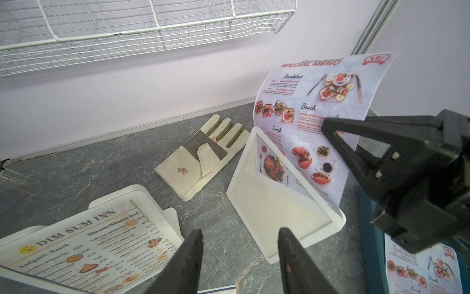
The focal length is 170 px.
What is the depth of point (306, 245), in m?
0.24
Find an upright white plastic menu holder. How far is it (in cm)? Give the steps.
Location: (279, 206)
Edge pixels: (235, 170), (318, 242)
Span in pixels = √((318 - 235)² + (242 - 170)²) = 110 px
Physical span ≈ 17.7 cm
Depth = focal length · physical span / span in pixels = 170 · 17.7 / 110 = 27.4 cm
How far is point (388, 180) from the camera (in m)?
0.13
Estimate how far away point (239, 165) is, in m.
0.33
